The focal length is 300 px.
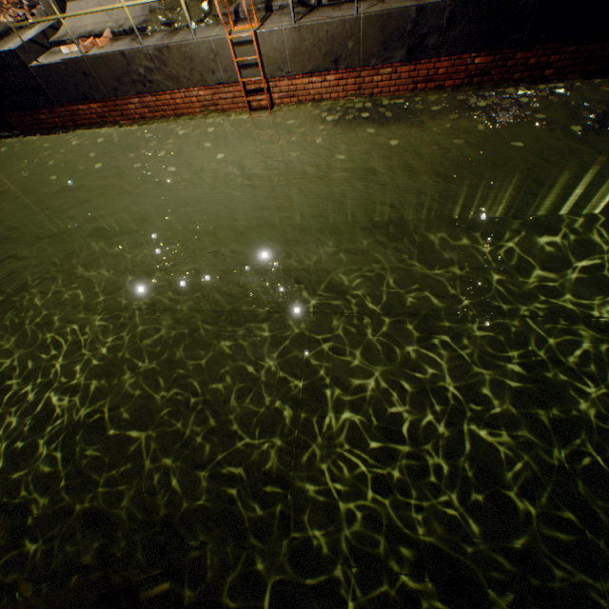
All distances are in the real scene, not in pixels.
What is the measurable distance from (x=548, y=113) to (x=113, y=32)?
27.8 ft

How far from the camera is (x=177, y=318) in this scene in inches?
338

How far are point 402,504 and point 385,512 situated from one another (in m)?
0.34

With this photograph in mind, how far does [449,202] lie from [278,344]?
5531mm

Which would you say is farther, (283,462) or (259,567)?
(283,462)

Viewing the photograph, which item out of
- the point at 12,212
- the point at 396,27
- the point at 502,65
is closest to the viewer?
the point at 396,27

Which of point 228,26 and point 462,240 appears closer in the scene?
point 228,26

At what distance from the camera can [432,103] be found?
18.7 feet

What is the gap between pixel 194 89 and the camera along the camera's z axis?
5.95 meters

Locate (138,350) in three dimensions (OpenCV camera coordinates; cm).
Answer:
(-447, 124, 820)

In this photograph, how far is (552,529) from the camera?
5098mm

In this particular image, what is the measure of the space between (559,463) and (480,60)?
23.6 feet

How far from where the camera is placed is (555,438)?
18.9ft

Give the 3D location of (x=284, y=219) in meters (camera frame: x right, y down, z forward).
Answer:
(-0.55, -2.38, 8.52)

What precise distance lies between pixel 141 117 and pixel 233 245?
3.61m

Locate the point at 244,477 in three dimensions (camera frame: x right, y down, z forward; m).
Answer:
(-1.25, 3.57, 6.30)

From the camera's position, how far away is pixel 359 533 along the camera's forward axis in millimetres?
5434

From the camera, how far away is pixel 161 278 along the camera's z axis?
9180 mm

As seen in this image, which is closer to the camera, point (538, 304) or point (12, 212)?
point (538, 304)

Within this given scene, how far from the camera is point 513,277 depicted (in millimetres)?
7484

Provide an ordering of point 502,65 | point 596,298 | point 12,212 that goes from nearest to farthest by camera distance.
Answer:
point 502,65
point 596,298
point 12,212

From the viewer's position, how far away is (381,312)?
764cm

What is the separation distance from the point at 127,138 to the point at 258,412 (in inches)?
274
